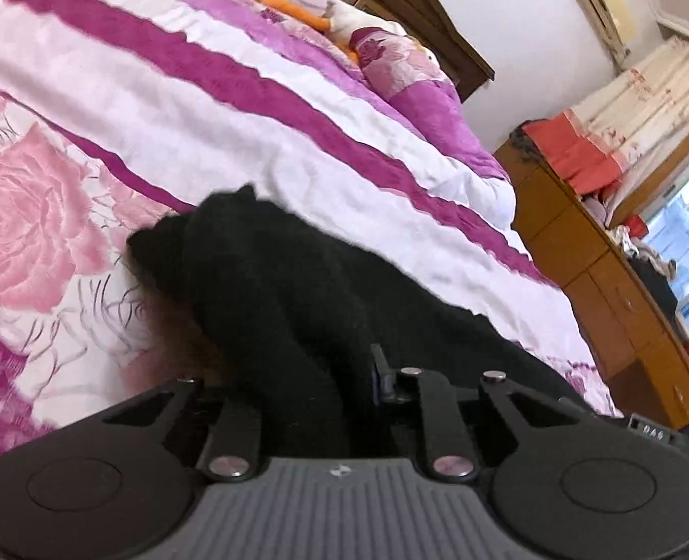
- range to the spot at x=93, y=311: 6.2 in
- farther target (the spot at x=250, y=325, the spot at x=460, y=438): the spot at x=250, y=325
- distance from camera to the spot at x=76, y=217: 7.0 in
